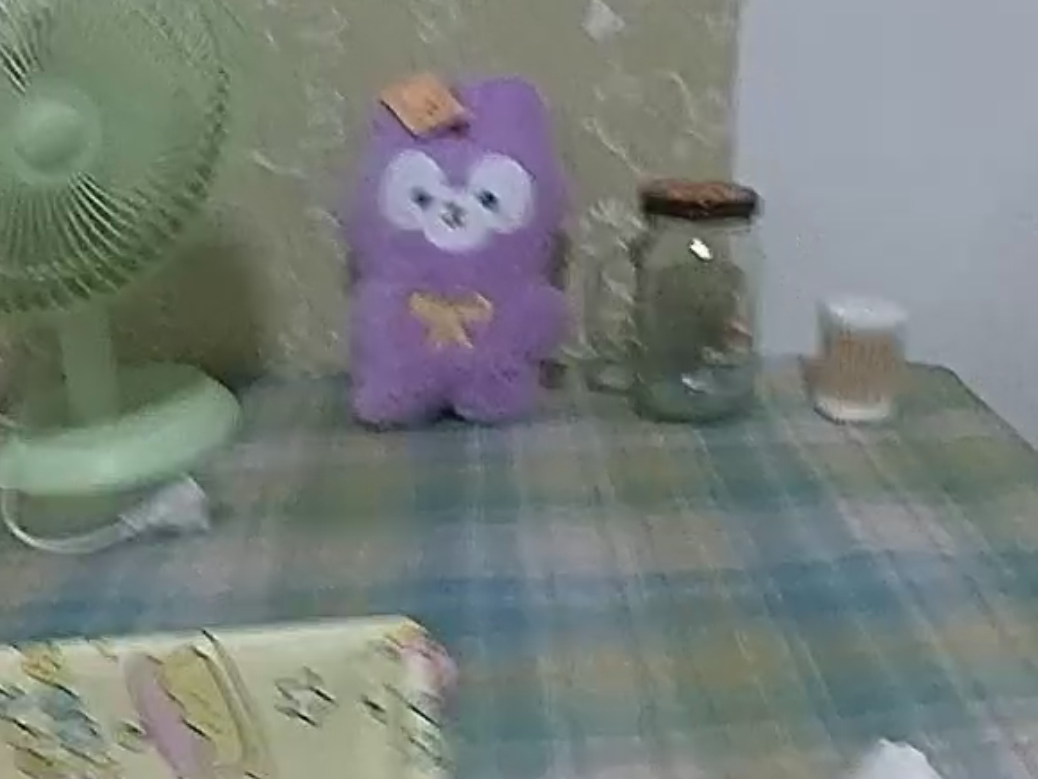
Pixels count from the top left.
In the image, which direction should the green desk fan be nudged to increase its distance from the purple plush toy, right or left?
left
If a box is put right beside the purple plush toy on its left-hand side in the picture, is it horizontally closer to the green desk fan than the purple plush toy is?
yes
